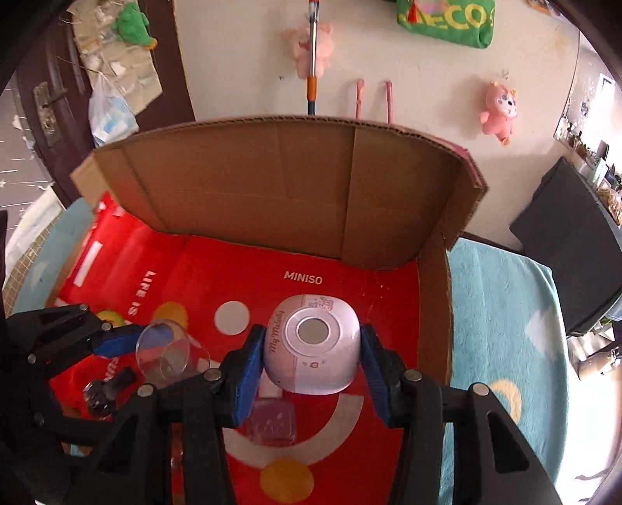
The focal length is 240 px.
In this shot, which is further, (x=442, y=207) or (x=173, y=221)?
(x=173, y=221)

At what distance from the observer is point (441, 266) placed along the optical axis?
0.464 ft

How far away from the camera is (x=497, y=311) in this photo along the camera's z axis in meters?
0.200

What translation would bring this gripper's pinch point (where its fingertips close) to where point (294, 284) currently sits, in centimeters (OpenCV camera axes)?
(-1.7, -2.3, 8.7)

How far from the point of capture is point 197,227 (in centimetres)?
23.4

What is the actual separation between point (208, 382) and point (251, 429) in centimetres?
9.9

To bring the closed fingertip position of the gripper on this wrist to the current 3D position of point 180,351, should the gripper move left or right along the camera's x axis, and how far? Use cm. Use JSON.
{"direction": "left", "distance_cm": 7.3}

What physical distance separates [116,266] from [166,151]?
0.507 feet

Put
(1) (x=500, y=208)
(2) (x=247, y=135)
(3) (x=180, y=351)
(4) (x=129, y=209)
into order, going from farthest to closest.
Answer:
(1) (x=500, y=208) → (4) (x=129, y=209) → (2) (x=247, y=135) → (3) (x=180, y=351)

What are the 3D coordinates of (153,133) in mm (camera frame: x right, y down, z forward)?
(-126, -108, 135)

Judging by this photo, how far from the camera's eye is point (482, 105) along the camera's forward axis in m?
0.574

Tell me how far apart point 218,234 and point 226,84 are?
106.5 centimetres

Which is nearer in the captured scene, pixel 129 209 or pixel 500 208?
pixel 129 209

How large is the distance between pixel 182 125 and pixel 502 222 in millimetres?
1415

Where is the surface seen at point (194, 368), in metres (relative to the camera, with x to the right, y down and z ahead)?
(-0.065, 0.055, 0.113)

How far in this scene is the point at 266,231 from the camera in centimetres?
21.6

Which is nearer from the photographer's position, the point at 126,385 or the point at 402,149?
the point at 402,149

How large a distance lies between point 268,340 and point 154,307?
169 millimetres

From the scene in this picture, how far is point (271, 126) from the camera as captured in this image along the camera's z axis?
0.126m

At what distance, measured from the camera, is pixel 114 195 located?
0.208 metres

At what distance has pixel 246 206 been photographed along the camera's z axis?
0.635 ft

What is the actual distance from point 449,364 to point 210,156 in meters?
0.207

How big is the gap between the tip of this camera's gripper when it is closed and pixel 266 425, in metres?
0.077

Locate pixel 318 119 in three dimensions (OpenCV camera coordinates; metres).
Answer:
(0.004, -0.086, 0.118)

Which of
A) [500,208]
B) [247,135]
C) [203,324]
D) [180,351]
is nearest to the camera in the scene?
[180,351]

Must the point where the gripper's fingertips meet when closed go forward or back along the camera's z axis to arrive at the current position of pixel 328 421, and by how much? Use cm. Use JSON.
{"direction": "forward", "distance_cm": 2.4}

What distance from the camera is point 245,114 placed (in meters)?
0.954
